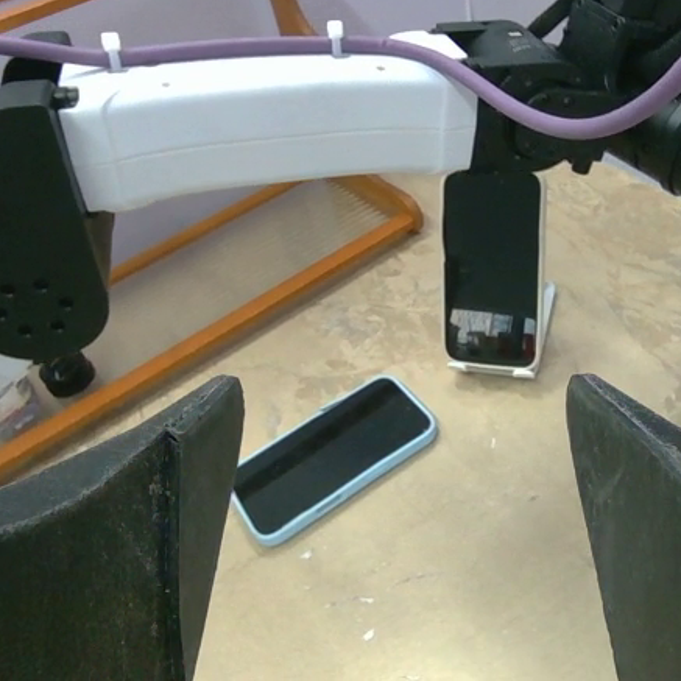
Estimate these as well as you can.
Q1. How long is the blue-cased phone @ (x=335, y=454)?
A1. 15.3cm

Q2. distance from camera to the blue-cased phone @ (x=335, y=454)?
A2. 49.6cm

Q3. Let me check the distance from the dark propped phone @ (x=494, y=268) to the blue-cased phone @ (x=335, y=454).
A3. 17.8cm

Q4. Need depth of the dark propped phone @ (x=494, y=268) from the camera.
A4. 49.0cm

